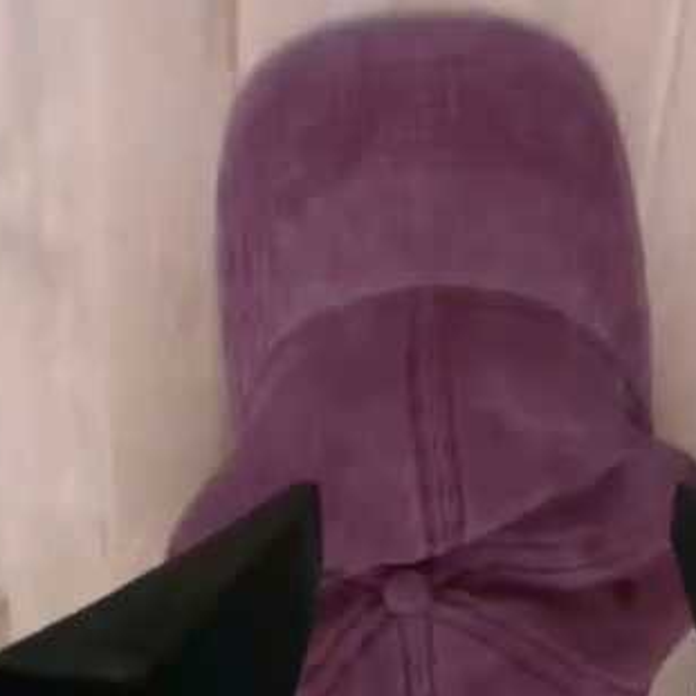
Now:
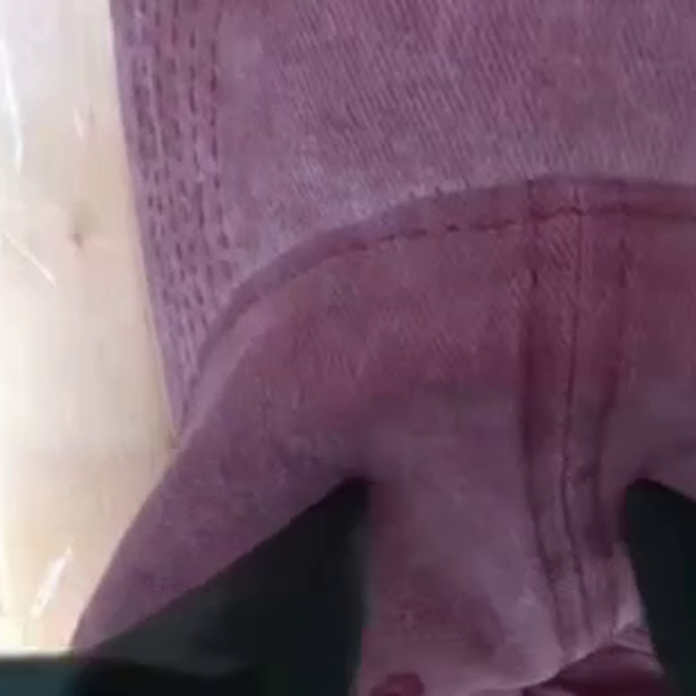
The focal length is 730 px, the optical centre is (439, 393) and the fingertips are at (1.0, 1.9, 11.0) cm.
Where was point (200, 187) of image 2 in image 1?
[263, 294]
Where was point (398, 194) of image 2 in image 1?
[352, 295]
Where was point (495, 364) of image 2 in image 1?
[395, 379]
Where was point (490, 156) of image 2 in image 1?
[394, 276]
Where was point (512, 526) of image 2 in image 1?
[406, 471]
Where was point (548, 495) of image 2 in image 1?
[425, 452]
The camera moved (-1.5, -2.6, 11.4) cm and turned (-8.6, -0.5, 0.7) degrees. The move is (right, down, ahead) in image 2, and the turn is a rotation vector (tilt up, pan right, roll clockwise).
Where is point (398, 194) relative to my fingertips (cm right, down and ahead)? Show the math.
Same point in image 1: (352, 295)
Lens distortion: too large to triangulate
Estimated depth ~ 12.7 cm
Right of the camera = (x - centre x) * depth / focal length = (398 - 439) * 12.7 / 730 = -0.7 cm
Down from the camera = (y - centre y) * depth / focal length = (194 - 393) * 12.7 / 730 = -3.5 cm
Offset = (right, down, depth) - fingertips = (-0.7, -3.5, 12.7) - (1.0, 1.9, 11.0) = (-1.7, -5.4, 1.7) cm
Between the fingers? no
